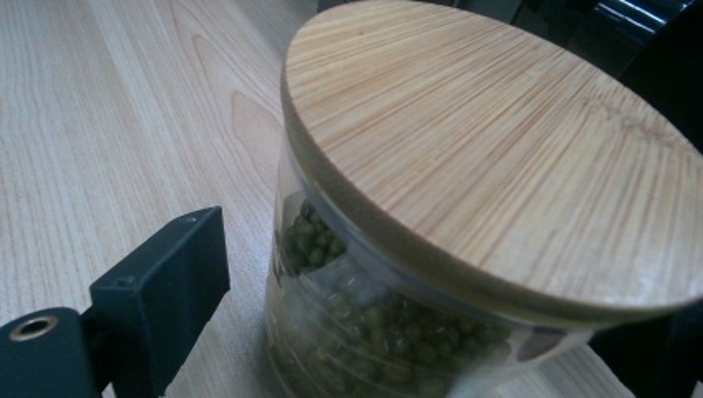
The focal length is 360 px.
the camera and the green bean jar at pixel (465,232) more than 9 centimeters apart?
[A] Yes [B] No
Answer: B
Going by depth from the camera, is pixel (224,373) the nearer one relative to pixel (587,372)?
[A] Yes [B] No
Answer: A
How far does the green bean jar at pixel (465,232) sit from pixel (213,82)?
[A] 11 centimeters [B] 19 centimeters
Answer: B
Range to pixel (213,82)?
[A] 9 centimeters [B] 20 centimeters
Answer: B
